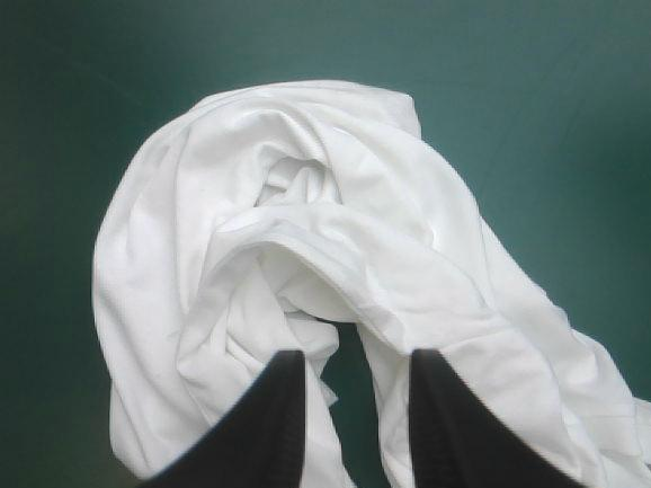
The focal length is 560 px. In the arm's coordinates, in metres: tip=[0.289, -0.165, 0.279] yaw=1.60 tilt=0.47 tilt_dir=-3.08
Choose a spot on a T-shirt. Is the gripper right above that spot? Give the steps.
T-shirt: pixel (339, 225)
Where the gripper would land: (366, 337)
Error right in the picture ≈ -0.012 m
Error up in the picture ≈ 0.057 m
Picture right, in the arm's axes = (cos(yaw), sin(yaw)) = (cos(1.60), sin(1.60)) = (-0.029, 1.000)
Picture up, in the arm's axes = (-sin(yaw), cos(yaw)) = (-1.000, -0.029)
Move = error right × picture right + error up × picture up = -0.012 × (-0.029, 1.000) + 0.057 × (-1.000, -0.029) = (-0.057, -0.014) m
Target = tip + move = (0.289, -0.165) + (-0.057, -0.014) = (0.232, -0.179) m
Length of the move = √((-0.057)² + (-0.014)²) = 0.059 m
Lined up (within 0.02 m)? 0.059 ≥ 0.02, so no
